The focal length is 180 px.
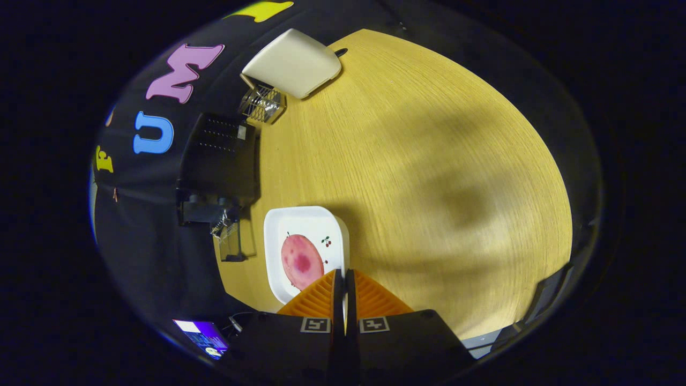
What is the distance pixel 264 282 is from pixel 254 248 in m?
0.094

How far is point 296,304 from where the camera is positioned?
87mm

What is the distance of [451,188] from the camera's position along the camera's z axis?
139 mm

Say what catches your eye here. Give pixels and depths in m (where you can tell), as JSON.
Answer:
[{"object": "wire rack", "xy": [262, 103]}, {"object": "white square plate", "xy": [327, 222], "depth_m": 0.179}, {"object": "lit screen", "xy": [203, 336]}, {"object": "black toaster oven", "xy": [220, 161], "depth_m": 0.288}, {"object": "wooden table", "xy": [429, 161], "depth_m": 0.154}, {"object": "cream-white board", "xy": [293, 62]}]

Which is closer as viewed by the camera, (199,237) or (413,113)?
(413,113)

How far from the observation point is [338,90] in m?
0.241

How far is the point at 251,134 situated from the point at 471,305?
1.860 ft

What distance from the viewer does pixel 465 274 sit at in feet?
0.388

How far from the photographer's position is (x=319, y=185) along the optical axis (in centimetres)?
23.9

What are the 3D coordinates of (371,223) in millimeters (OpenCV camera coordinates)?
(25, 28, 185)

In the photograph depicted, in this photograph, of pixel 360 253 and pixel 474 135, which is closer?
pixel 474 135

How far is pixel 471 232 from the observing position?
0.404ft

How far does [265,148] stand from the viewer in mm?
366

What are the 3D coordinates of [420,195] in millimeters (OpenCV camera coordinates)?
(69, -4, 156)

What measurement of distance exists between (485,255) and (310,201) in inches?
8.98

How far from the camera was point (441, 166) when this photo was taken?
14.6cm

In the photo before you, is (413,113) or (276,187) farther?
(276,187)

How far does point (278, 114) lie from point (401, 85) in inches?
11.75
